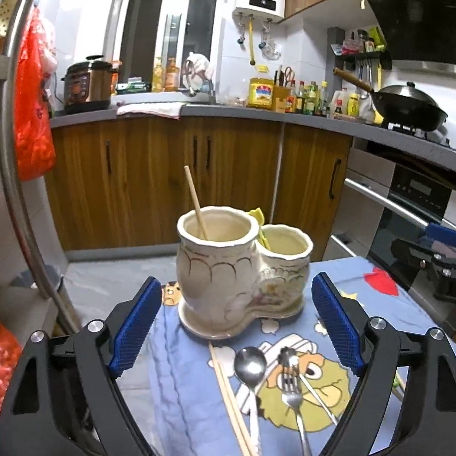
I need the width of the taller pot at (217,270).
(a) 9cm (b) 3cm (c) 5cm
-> a
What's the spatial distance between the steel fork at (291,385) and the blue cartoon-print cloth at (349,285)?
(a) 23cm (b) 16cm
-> a
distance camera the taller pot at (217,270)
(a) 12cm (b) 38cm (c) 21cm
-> c
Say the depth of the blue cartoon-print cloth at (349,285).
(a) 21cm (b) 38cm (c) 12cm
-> b
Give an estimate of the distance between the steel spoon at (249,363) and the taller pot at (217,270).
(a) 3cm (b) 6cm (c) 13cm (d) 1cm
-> c
